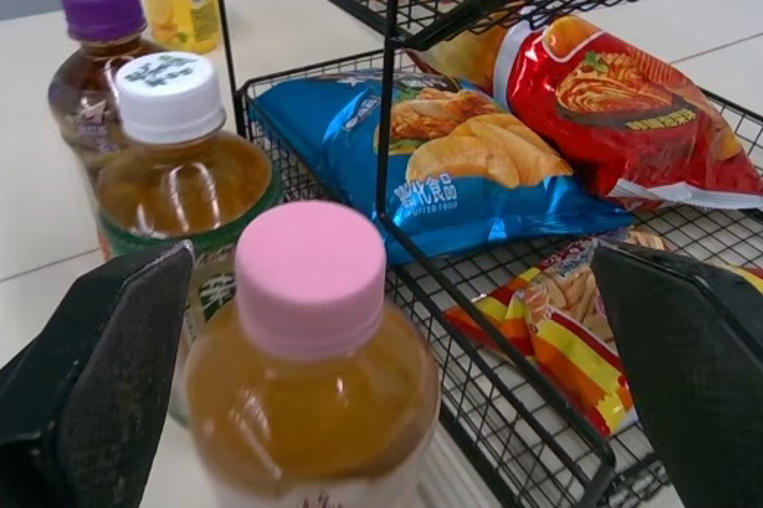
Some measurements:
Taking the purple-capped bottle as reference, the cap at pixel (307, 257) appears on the right side in the photo.
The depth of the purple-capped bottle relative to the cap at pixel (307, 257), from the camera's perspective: farther.
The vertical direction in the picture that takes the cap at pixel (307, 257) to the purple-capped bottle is up.
